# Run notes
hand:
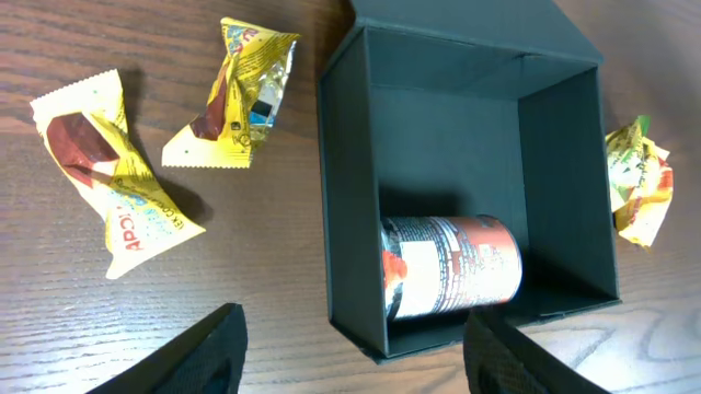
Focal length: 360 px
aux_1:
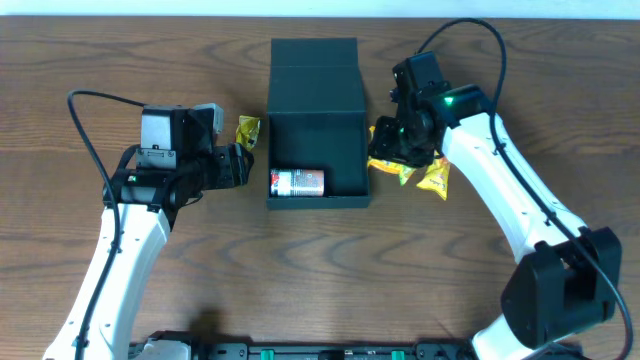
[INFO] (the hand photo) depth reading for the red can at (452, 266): 21.3 centimetres
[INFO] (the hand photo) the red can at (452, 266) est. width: 5.8 centimetres
